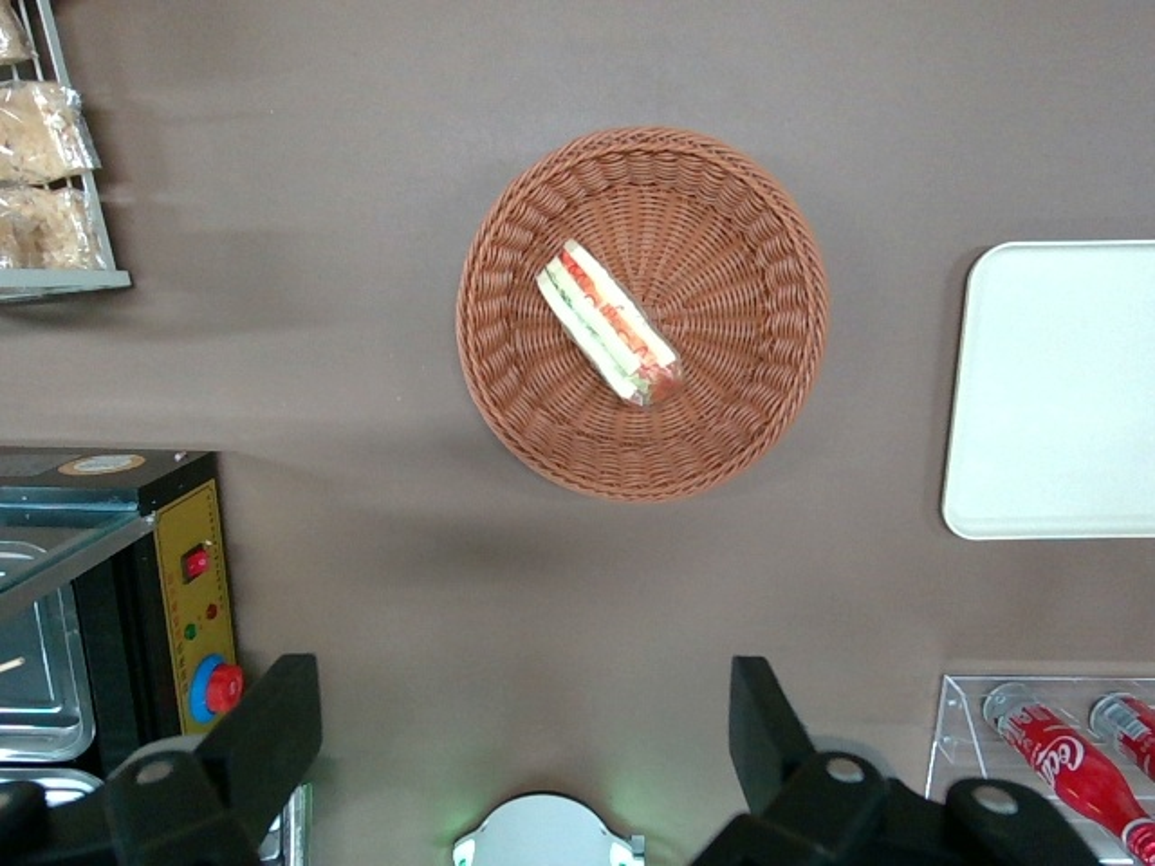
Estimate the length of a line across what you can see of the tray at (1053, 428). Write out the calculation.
Actual span ≈ 26.5 cm
Edges: (1048, 244), (1048, 536)
Span in pixels = 536 - 244 = 292 px
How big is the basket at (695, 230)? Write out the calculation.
Actual span ≈ 29.0 cm
Edges: (642, 128), (642, 500)
Span in pixels = 500 - 128 = 372 px
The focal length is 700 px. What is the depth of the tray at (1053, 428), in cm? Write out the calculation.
Distance = focal length × actual span / span in pixels = 700 × 26.5 / 292 = 63.5 cm
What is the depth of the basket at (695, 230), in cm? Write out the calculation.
Distance = focal length × actual span / span in pixels = 700 × 29.0 / 372 = 54.6 cm
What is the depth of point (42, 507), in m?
0.518
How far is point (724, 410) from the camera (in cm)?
60.6
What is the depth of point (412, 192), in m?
0.583
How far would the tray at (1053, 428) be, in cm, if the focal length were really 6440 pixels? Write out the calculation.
Distance = focal length × actual span / span in pixels = 6440 × 26.5 / 292 = 584.5 cm
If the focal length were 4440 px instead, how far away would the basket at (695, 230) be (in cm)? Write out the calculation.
Distance = focal length × actual span / span in pixels = 4440 × 29.0 / 372 = 346.1 cm
